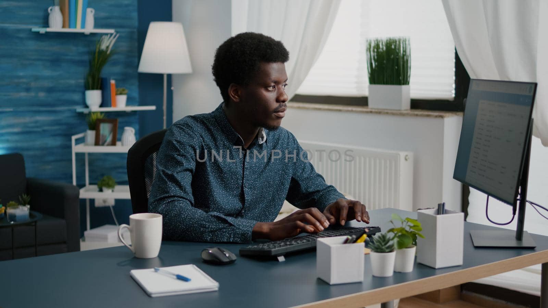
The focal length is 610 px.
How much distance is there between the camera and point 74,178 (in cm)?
415

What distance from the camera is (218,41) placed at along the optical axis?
14.0 ft

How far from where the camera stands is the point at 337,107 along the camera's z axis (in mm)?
3707

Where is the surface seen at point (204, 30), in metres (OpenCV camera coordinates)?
(-0.50, -0.90, 4.39)

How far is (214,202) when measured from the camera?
182 cm

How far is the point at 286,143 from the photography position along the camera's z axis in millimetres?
2045

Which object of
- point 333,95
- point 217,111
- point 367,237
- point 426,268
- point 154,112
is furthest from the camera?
point 154,112

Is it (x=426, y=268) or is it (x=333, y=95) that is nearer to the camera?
(x=426, y=268)

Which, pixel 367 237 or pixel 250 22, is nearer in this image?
pixel 367 237

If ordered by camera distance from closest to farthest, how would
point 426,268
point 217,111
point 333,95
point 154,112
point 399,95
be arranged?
1. point 426,268
2. point 217,111
3. point 399,95
4. point 333,95
5. point 154,112

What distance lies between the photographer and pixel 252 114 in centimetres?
186

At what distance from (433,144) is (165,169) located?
184 cm

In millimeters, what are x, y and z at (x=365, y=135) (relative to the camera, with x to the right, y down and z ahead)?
(530, -108, 3494)

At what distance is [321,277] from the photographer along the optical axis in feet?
4.19

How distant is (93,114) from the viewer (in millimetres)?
4195

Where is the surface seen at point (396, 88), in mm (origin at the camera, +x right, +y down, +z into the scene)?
(673, -362, 3332)

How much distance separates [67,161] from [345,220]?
309cm

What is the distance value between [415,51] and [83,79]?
2352 millimetres

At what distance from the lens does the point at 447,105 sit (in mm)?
3268

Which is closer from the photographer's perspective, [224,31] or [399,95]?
[399,95]

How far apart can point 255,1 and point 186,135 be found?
7.99 feet

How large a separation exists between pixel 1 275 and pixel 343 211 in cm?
90

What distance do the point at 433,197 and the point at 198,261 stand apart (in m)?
2.04
